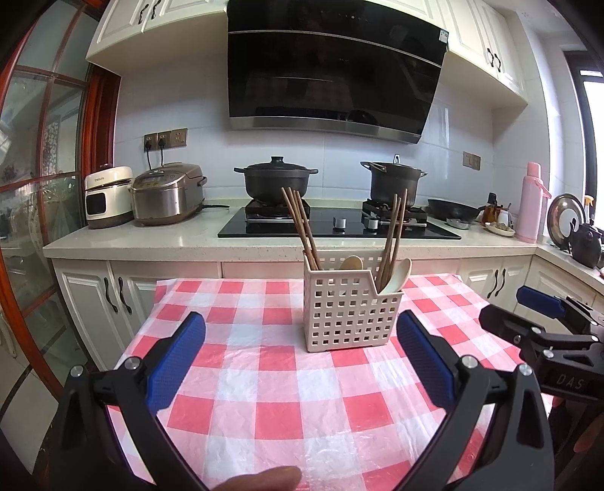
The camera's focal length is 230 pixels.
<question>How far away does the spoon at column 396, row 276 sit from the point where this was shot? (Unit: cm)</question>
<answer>34.6 cm</answer>
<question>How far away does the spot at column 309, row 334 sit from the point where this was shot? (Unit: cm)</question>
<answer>33.4 cm</answer>
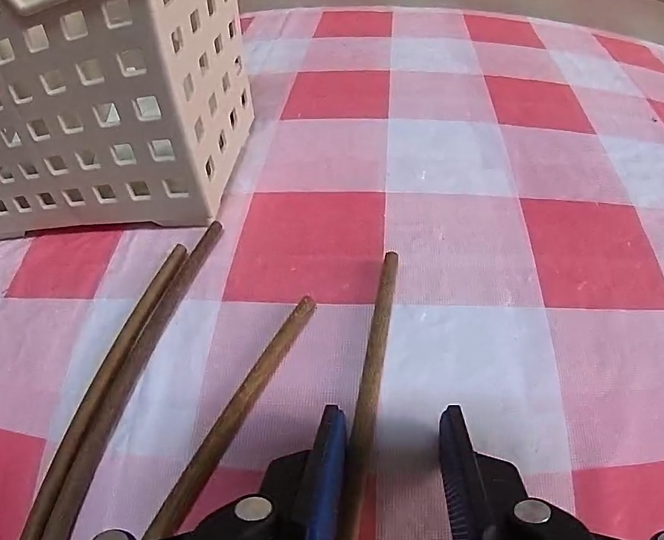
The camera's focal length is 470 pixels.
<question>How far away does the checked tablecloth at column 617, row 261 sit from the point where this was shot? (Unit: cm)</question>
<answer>16.0 cm</answer>
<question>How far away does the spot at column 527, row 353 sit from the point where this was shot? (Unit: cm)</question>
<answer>14.0 cm</answer>
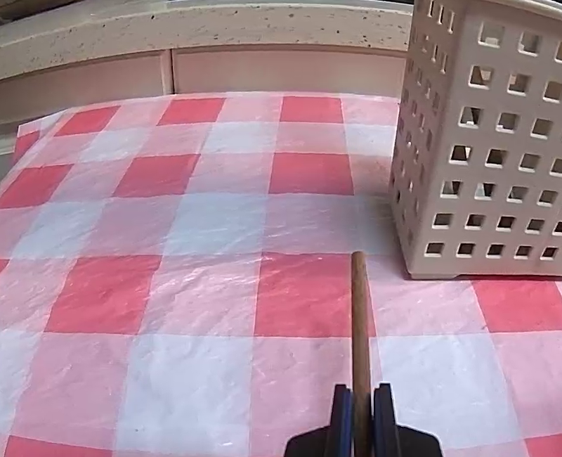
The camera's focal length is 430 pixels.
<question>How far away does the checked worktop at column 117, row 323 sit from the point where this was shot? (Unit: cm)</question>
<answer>20.1 cm</answer>
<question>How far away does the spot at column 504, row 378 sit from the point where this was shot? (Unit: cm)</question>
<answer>16.8 cm</answer>
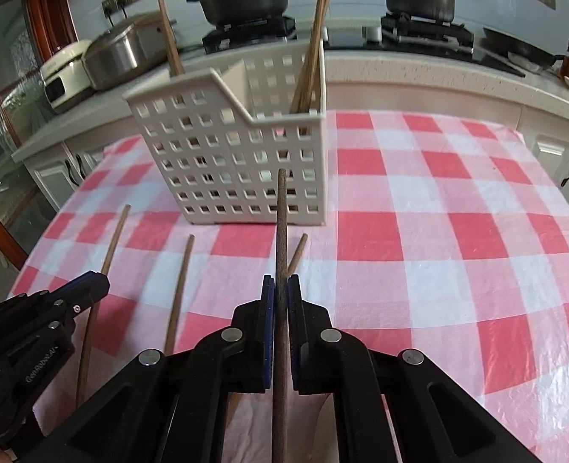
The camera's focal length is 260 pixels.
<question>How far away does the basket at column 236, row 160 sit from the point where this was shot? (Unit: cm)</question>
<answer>19.3 cm</answer>
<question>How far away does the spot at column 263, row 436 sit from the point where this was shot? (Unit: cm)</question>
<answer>12.5 cm</answer>
